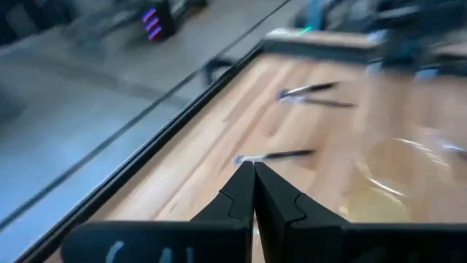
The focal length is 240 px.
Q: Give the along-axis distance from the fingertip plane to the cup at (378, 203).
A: roughly 17.2 cm
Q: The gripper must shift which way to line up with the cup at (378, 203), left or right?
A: right
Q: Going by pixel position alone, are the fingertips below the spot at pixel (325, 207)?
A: no
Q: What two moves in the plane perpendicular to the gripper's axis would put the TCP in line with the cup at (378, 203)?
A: right: 18.4 cm, down: 14.3 cm
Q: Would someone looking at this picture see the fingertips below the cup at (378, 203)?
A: no
